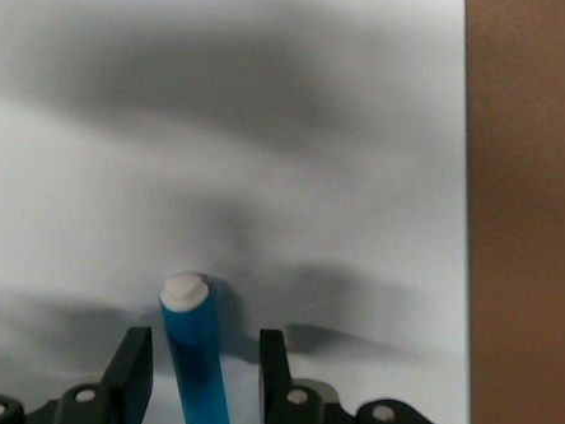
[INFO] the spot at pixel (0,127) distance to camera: 5 inches
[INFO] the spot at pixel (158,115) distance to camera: 5 inches
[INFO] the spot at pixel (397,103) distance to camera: 6 inches
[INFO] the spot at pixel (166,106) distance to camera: 5 inches
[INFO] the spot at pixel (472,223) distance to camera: 6 inches
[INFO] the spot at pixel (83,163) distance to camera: 6 inches
